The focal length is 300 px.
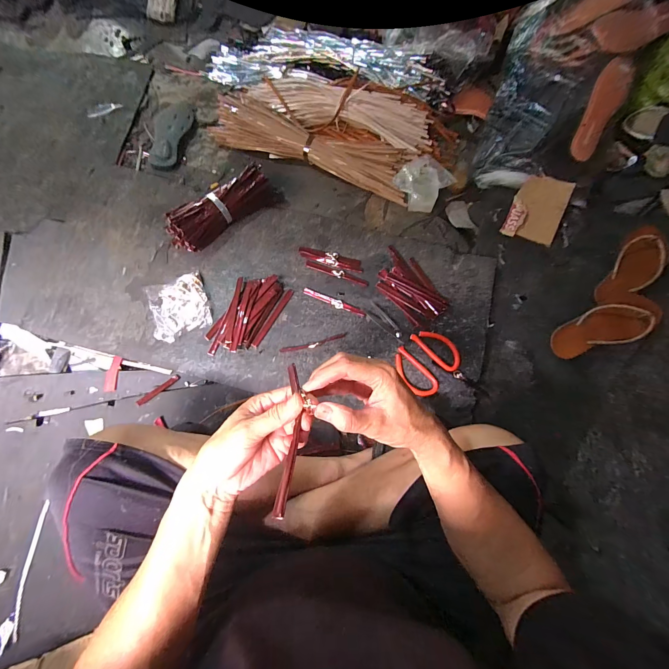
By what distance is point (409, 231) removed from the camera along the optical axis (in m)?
0.712

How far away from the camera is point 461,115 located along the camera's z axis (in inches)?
34.56

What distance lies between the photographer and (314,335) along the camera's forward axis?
63.2 centimetres

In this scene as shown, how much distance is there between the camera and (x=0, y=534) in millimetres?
501

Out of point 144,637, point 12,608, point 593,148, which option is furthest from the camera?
point 593,148

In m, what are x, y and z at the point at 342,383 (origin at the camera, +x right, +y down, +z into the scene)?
(0.009, 0.055, 0.345)

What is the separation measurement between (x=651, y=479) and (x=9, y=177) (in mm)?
1509

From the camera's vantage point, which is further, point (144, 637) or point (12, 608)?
point (12, 608)

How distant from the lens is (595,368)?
25.08 inches

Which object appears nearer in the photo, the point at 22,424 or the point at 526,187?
the point at 22,424

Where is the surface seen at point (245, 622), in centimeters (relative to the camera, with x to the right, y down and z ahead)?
(-8.3, 26.8, 28.3)

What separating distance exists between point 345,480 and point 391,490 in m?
0.077

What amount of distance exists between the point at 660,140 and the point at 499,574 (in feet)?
3.302

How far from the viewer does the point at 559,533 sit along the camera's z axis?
57.6cm

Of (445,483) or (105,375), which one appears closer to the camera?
(445,483)

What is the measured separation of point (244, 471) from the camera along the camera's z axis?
1.016ft

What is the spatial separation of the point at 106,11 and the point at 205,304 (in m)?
1.100

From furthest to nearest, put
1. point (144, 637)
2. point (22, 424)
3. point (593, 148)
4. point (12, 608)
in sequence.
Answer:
1. point (593, 148)
2. point (22, 424)
3. point (12, 608)
4. point (144, 637)

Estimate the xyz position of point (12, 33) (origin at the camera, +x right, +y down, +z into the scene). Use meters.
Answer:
(-0.946, -0.883, 0.892)

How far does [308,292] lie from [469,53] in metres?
0.701

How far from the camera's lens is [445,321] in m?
0.637

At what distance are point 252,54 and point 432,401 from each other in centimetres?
108.1

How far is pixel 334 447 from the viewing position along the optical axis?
59.2 centimetres
